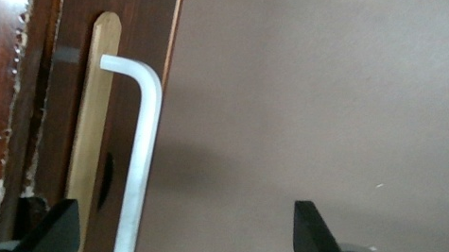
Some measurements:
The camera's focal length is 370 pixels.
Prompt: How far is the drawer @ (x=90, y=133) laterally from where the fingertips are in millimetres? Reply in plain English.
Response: Best guess: 48 mm left.

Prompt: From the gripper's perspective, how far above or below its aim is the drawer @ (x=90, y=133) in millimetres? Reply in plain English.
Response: Looks like 35 mm up.

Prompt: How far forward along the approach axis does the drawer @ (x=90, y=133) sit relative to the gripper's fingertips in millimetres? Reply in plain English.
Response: 19 mm.

